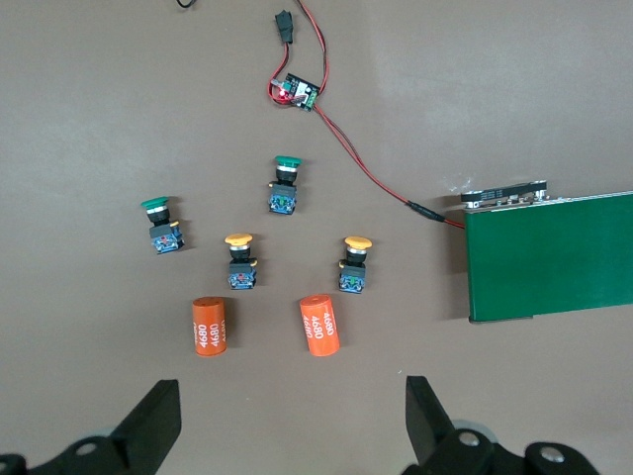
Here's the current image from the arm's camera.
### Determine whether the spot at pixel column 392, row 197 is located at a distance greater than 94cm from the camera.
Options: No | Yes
No

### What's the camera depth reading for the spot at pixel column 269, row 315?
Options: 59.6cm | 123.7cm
59.6cm

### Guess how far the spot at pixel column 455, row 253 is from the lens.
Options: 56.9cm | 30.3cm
56.9cm

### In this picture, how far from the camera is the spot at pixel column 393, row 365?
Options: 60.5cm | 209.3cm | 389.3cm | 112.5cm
60.5cm

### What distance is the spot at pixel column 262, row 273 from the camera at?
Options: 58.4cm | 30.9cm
58.4cm

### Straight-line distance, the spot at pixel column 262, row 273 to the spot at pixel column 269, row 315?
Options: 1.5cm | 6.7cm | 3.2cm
6.7cm

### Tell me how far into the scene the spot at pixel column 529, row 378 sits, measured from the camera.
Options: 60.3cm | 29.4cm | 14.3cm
60.3cm

